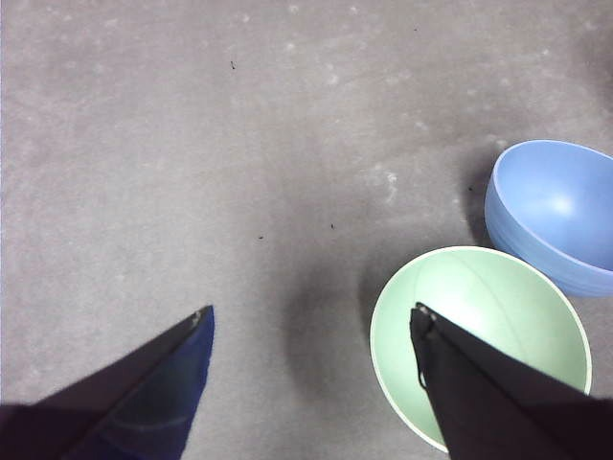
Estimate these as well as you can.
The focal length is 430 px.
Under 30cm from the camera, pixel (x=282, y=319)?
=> nope
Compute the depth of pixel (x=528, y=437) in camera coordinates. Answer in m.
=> Its depth is about 0.075m.
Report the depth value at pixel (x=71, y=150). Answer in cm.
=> It's roughly 51.4cm from the lens.
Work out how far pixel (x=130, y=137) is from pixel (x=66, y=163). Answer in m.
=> About 0.078m.
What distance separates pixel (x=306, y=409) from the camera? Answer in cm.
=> 36.8cm.
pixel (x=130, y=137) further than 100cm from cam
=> nope
